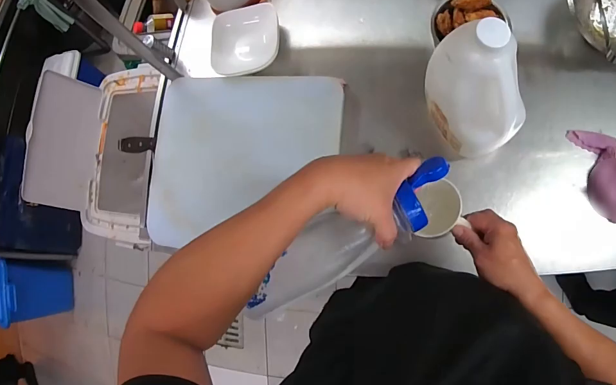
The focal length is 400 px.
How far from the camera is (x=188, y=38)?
0.884 m

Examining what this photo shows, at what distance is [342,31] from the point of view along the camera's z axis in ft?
2.611

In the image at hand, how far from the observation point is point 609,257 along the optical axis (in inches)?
23.39

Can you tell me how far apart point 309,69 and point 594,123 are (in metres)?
0.595

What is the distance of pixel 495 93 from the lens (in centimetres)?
45.2

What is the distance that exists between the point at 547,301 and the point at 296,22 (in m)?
0.749

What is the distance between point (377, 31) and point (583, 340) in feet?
2.243

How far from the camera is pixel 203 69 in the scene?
0.832 meters

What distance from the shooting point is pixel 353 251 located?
0.450 m

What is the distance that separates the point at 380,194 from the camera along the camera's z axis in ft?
1.298

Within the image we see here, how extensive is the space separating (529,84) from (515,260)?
0.431 metres

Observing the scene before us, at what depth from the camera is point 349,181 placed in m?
0.384

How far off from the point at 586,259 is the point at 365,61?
23.10 inches

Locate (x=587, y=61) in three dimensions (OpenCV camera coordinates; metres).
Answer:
(0.575, -0.274, 0.641)

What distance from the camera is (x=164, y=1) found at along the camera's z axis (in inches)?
47.87

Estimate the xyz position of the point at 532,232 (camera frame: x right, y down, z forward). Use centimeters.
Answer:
(40.7, 8.3, 64.3)

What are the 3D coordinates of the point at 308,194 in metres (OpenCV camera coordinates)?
(0.000, 0.002, 0.383)
